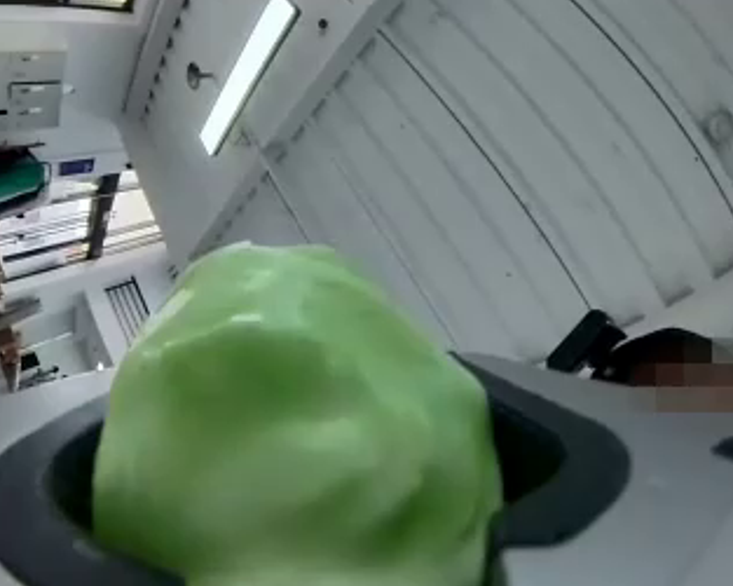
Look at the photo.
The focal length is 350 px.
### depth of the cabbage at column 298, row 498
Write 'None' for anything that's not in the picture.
0.07 m.

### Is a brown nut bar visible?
No.

